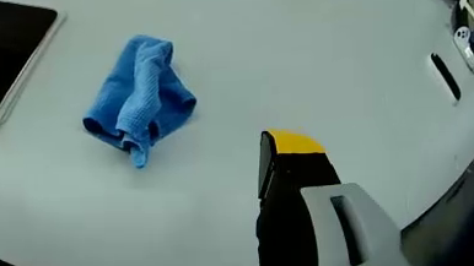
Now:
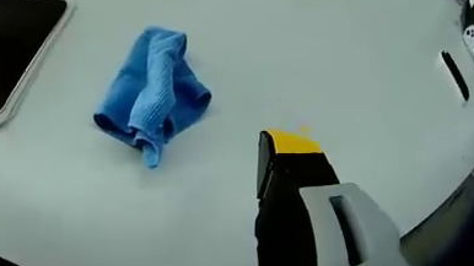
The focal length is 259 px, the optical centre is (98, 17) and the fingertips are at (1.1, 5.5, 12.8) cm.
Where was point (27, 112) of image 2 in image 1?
[19, 116]
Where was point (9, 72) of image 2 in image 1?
[0, 79]
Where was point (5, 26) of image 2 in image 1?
out of view
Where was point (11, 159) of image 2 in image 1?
[4, 162]
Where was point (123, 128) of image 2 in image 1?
[111, 131]
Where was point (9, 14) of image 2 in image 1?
out of view
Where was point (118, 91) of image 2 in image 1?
[106, 96]
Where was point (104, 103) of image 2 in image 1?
[93, 108]
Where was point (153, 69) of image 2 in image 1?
[139, 76]
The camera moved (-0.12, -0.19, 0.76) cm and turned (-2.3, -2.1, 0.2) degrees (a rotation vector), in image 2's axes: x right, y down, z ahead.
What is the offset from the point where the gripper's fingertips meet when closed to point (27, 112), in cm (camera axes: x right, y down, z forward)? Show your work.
Same point in image 1: (19, 116)
Lens distortion: too large to triangulate
Estimated depth ≈ 18.9 cm
Right of the camera ≈ -5.6 cm
Down from the camera ≈ 7.5 cm
Offset = (right, down, depth) - fingertips = (-5.6, 7.5, 18.9) - (1.1, 5.5, 12.8) = (-6.7, 2.0, 6.1) cm
Between the fingers? no
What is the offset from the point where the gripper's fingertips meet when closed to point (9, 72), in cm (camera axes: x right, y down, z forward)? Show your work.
Same point in image 1: (0, 79)
Lens distortion: small
With the camera's turn undone = (0, 79) rotated by (2.3, 2.1, -0.2) degrees = (12, 68)
Shift in y = 68 - 72 = -4 px, too small to triangulate
Estimated depth ≈ 21.3 cm
Right of the camera ≈ -7.8 cm
Down from the camera ≈ 4.8 cm
Offset = (right, down, depth) - fingertips = (-7.8, 4.8, 21.3) - (1.1, 5.5, 12.8) = (-8.9, -0.7, 8.5) cm
Between the fingers? no
